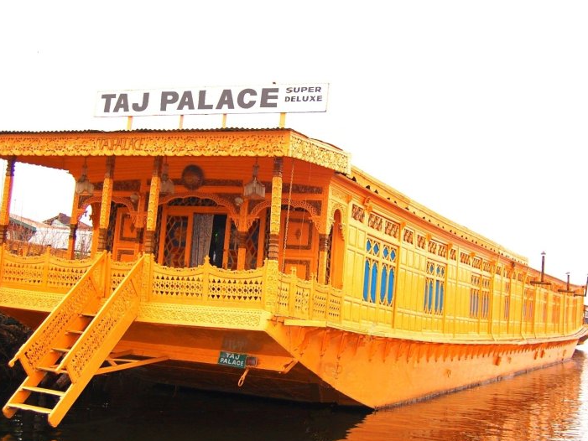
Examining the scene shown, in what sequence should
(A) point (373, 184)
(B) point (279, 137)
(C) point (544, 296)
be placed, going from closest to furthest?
(B) point (279, 137) → (A) point (373, 184) → (C) point (544, 296)

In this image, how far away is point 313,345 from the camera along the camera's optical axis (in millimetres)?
12133

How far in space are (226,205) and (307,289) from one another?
3.43m

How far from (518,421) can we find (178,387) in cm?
778

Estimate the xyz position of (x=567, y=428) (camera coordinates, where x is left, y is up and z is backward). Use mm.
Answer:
(-6089, -4626, -15306)

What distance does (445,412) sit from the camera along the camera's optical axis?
15958mm

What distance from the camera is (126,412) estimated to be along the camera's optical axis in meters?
13.1

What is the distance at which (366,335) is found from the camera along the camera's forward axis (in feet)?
43.4

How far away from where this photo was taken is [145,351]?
12.5 metres

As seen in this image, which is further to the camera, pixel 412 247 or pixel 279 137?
pixel 412 247

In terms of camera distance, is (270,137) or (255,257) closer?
(270,137)

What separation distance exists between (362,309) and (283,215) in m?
2.54

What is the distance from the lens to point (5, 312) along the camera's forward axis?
1336cm

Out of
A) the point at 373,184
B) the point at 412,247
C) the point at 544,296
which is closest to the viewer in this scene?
the point at 373,184

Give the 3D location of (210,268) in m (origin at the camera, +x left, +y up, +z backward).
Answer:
(1.32, -0.77, -11.29)

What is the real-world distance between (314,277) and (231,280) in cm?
186

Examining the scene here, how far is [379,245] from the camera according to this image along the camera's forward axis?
15401mm

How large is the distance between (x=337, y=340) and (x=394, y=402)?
362cm

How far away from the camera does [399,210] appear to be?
627 inches

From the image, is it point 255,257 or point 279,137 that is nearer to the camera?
point 279,137

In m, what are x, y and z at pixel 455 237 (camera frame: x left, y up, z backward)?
(-4.61, -0.49, -19.88)

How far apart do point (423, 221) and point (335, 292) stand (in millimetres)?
5527

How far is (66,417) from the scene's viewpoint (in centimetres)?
1200
